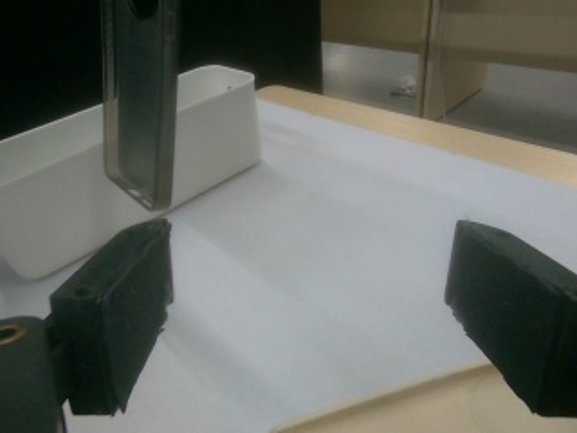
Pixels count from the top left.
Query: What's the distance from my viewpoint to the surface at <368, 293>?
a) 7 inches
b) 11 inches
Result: b
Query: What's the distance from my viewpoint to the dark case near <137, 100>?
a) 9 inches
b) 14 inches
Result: a
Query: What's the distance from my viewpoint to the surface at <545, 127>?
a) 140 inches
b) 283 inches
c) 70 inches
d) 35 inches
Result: c
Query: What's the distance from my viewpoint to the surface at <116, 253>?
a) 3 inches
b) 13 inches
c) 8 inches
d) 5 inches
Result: a
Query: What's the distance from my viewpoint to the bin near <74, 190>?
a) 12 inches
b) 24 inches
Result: a
